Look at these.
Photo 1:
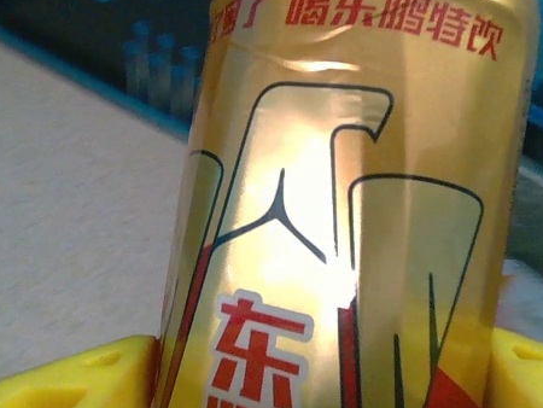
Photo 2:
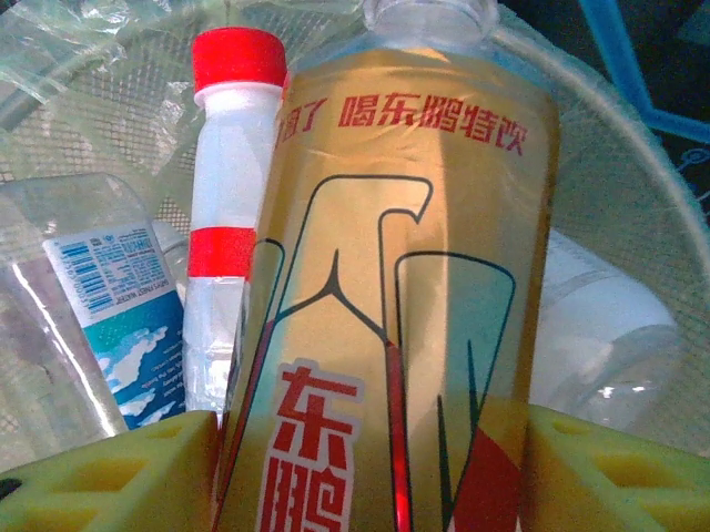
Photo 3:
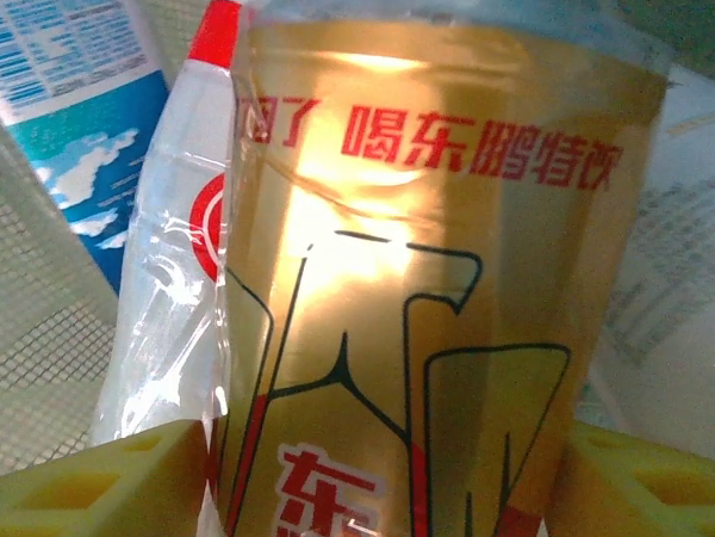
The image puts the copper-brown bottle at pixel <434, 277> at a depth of 6cm.
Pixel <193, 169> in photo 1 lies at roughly 9cm from the camera.
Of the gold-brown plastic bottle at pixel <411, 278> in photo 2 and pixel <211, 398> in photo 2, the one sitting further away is pixel <211, 398> in photo 2.
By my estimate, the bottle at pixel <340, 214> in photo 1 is 7cm from the camera.
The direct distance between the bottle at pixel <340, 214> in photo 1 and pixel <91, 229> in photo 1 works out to 55cm.
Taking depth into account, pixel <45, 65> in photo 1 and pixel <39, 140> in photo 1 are 15cm apart.
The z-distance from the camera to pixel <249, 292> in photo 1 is 7cm.
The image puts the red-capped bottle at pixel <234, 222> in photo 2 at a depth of 13cm.
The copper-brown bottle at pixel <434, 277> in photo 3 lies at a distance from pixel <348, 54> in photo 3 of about 3cm.
